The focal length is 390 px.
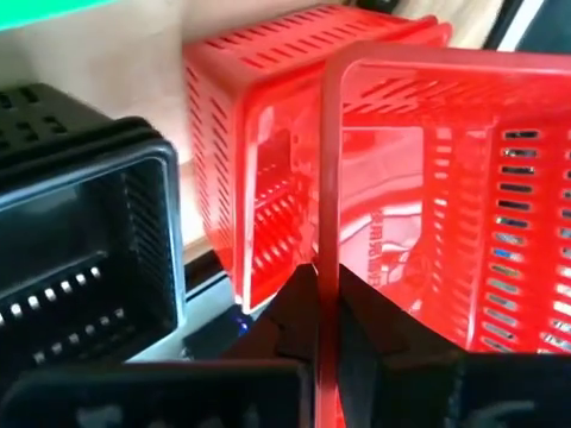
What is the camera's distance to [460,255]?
0.661ft

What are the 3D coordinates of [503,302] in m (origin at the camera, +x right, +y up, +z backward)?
(0.110, -0.045, -0.194)

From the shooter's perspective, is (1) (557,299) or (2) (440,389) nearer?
(2) (440,389)

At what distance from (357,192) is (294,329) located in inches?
5.07

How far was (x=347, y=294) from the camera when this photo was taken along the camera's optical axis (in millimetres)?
83

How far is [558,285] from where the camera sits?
17.5cm

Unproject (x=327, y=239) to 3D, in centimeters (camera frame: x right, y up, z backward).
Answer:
(0.9, -0.6, -8.3)

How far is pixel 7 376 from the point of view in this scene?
0.176m

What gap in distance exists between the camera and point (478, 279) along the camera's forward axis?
0.200m

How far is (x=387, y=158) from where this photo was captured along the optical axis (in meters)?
0.191

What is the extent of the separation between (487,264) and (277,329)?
0.168 metres

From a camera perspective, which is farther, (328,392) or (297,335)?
(328,392)

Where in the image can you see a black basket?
(41, 262)

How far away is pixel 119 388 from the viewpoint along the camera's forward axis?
3.4 cm

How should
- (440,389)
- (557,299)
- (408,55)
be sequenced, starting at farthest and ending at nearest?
(557,299) → (408,55) → (440,389)

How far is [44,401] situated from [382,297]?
6.3 centimetres

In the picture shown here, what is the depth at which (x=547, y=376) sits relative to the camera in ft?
0.112

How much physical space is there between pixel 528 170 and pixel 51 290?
0.238m
